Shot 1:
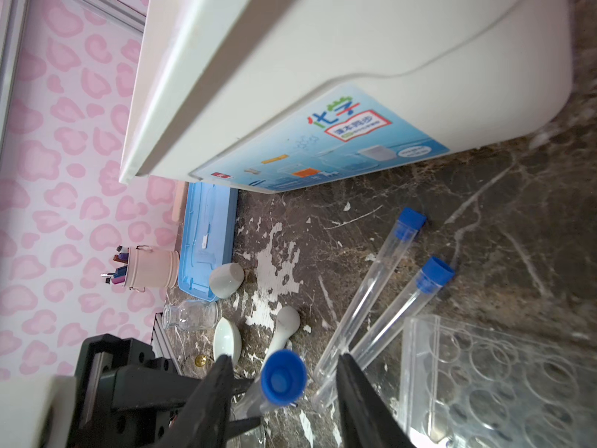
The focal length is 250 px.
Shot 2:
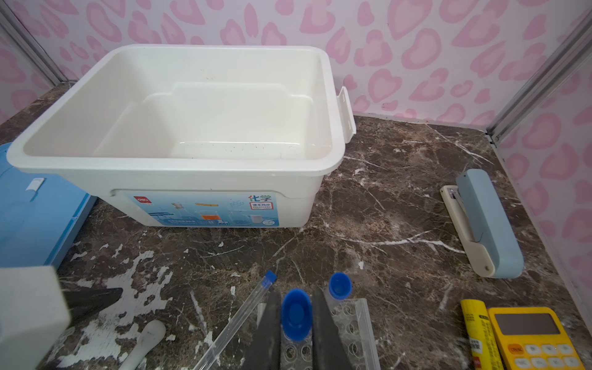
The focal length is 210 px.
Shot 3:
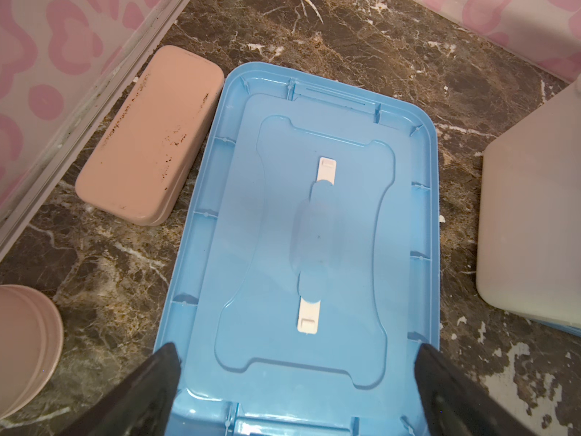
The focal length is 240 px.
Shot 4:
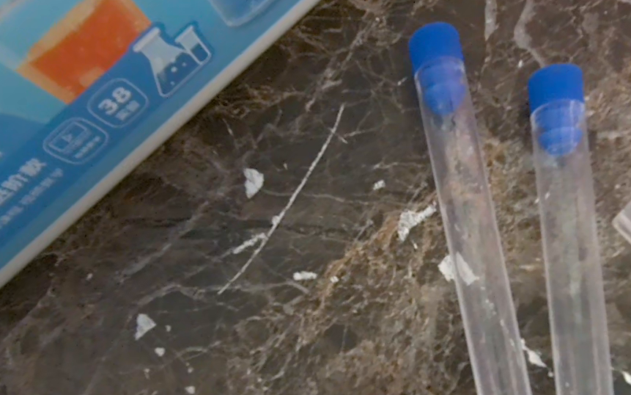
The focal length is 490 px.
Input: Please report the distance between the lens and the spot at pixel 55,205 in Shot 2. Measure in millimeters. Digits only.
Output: 353
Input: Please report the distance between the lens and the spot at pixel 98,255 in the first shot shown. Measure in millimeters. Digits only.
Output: 642
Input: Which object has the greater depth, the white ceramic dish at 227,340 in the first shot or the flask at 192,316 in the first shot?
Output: flask
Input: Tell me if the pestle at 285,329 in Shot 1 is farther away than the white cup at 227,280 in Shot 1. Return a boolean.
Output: False
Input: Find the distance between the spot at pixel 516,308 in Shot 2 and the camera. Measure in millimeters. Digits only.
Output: 268
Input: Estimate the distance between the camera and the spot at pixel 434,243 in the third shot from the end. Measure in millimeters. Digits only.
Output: 331
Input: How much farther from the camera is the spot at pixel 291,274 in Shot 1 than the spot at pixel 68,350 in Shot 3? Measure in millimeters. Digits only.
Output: 84
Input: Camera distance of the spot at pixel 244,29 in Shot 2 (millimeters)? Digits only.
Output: 445
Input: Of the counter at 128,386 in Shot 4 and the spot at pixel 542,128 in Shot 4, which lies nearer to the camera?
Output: spot at pixel 542,128 in Shot 4
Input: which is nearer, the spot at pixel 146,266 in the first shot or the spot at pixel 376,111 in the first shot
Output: spot at pixel 376,111 in the first shot
